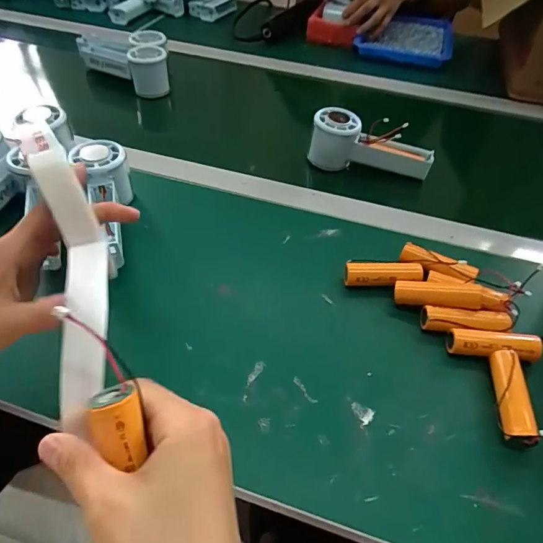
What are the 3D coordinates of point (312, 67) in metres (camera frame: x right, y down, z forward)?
(0.072, -0.362, 0.766)

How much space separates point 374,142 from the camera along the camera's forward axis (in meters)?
0.524

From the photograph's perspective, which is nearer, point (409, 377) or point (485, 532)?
point (485, 532)

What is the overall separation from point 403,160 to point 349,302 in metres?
0.223

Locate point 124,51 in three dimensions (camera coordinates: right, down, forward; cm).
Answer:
(-21.9, -32.7, 64.3)

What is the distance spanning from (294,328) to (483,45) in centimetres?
78.8

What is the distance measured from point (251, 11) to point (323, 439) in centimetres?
88.1

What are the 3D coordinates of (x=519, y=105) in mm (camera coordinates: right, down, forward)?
(392, -262, 682)

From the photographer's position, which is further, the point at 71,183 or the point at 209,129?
the point at 209,129

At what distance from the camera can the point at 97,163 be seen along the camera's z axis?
434 mm

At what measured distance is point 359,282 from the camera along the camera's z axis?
407 millimetres

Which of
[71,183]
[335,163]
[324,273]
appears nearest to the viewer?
[71,183]

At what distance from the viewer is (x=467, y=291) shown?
0.377 metres

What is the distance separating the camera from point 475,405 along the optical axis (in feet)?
1.111

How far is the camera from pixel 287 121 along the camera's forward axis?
3.394 feet

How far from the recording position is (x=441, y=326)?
0.375m

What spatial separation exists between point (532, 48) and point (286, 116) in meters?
0.516

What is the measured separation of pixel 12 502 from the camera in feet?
1.374

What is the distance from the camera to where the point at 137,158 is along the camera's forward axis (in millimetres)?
549

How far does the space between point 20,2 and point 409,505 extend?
1.106 meters

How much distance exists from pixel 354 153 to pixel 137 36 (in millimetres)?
405

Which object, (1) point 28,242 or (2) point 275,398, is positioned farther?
(2) point 275,398

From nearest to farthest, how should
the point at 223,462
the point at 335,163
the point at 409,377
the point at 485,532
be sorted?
the point at 223,462, the point at 485,532, the point at 409,377, the point at 335,163
